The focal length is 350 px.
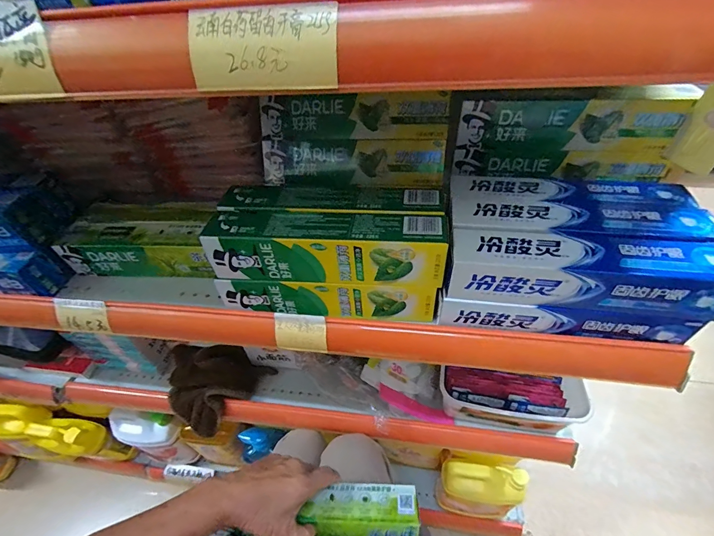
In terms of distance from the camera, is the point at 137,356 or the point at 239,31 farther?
the point at 137,356

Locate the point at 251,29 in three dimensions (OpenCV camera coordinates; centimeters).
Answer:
(-4.9, -11.0, 16.4)

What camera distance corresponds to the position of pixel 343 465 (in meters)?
0.56

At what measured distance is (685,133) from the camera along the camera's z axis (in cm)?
34.2

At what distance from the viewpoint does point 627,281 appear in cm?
28.7

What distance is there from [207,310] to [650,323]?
0.45 meters

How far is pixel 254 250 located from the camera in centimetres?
34.7

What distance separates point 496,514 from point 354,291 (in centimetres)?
73.1

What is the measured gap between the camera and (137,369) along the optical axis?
2.221 feet

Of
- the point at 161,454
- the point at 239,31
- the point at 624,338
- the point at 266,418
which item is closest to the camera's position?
the point at 239,31

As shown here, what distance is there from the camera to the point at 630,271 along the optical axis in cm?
28.3

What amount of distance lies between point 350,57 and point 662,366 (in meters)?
0.38

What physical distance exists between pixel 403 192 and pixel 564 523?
1077mm

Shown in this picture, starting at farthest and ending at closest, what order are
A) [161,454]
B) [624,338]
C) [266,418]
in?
[161,454] > [266,418] > [624,338]

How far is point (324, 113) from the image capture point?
0.43m

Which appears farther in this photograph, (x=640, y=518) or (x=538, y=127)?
(x=640, y=518)

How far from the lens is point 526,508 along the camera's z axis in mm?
972

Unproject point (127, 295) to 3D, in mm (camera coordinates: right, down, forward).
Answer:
(-298, 35, 459)

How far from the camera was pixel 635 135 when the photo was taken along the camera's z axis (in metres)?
0.36

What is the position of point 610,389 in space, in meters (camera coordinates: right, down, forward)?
(0.865, 0.415, 1.209)

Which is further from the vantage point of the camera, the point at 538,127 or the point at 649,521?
the point at 649,521

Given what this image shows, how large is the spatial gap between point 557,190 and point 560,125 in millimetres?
72

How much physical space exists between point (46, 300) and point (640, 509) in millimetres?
1405
